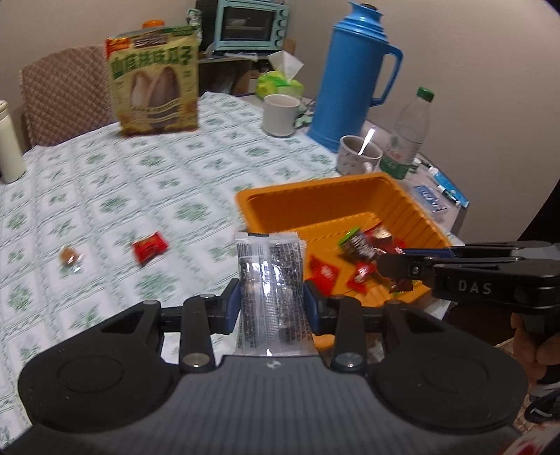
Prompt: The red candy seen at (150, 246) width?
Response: 29 mm.

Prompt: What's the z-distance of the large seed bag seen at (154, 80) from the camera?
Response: 439 mm.

